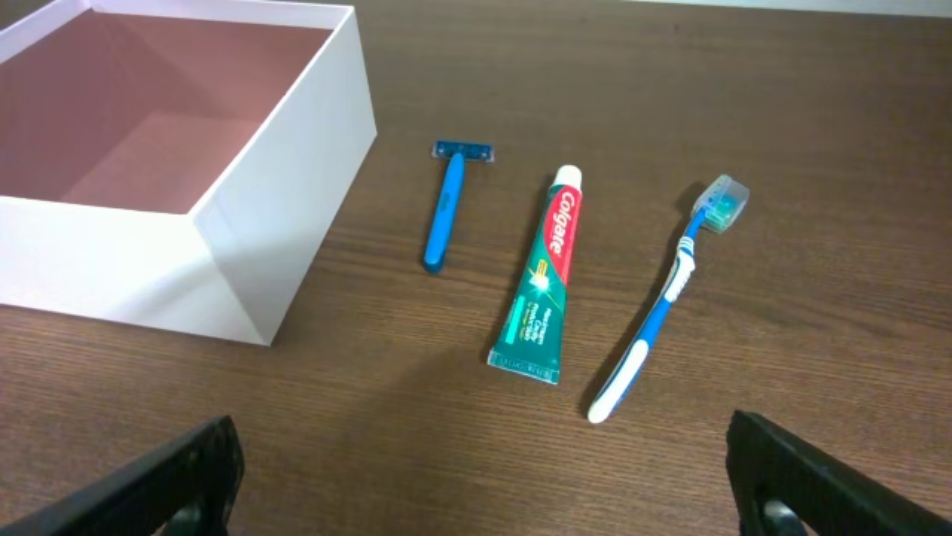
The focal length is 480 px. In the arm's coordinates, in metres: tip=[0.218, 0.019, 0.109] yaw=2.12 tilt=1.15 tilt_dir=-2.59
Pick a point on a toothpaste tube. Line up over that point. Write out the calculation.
Toothpaste tube: at (527, 350)
Going straight down, the gripper lands: below the picture
Gap right in the picture ≈ 0.027 m
Gap up in the picture ≈ 0.088 m
Picture right, in the arm's axes = (cos(yaw), sin(yaw)) = (cos(2.12), sin(2.12)) = (-0.522, 0.853)
Picture up, in the arm's axes = (-sin(yaw), cos(yaw)) = (-0.853, -0.522)
Move = gap right × picture right + gap up × picture up = 0.027 × (-0.522, 0.853) + 0.088 × (-0.853, -0.522) = (-0.089, -0.023) m
Target = tip + move = (0.218, 0.019) + (-0.089, -0.023) = (0.129, -0.004) m
Length of the move = √((-0.089)² + (-0.023)²) = 0.092 m
Lined up before the move (within 0.02 m)? 0.092 ≥ 0.02, so no
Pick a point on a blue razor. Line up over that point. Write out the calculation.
Blue razor: at (461, 151)
Going straight down, the gripper lands: below the picture
Gap right in the picture ≈ -0.007 m
Gap up in the picture ≈ 0.248 m
Picture right, in the arm's axes = (cos(yaw), sin(yaw)) = (cos(2.12), sin(2.12)) = (-0.522, 0.853)
Picture up, in the arm's axes = (-sin(yaw), cos(yaw)) = (-0.853, -0.522)
Move = gap right × picture right + gap up × picture up = -0.007 × (-0.522, 0.853) + 0.248 × (-0.853, -0.522) = (-0.208, -0.135) m
Target = tip + move = (0.218, 0.019) + (-0.208, -0.135) = (0.010, -0.116) m
Length of the move = √((-0.208)² + (-0.135)²) = 0.248 m
Lined up before the move (within 0.02 m)? 0.248 ≥ 0.02, so no
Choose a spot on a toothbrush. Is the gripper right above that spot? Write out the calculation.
Toothbrush: at (722, 201)
Going straight down, the gripper lands: below the picture
Gap right in the picture ≈ 0.154 m
Gap up in the picture ≈ 0.190 m
Picture right, in the arm's axes = (cos(yaw), sin(yaw)) = (cos(2.12), sin(2.12)) = (-0.522, 0.853)
Picture up, in the arm's axes = (-sin(yaw), cos(yaw)) = (-0.853, -0.522)
Move = gap right × picture right + gap up × picture up = 0.154 × (-0.522, 0.853) + 0.190 × (-0.853, -0.522) = (-0.242, 0.032) m
Target = tip + move = (0.218, 0.019) + (-0.242, 0.032) = (-0.024, 0.051) m
Length of the move = √((-0.242)² + 0.032²) = 0.244 m
Lined up (within 0.02 m)? 0.244 ≥ 0.02, so no
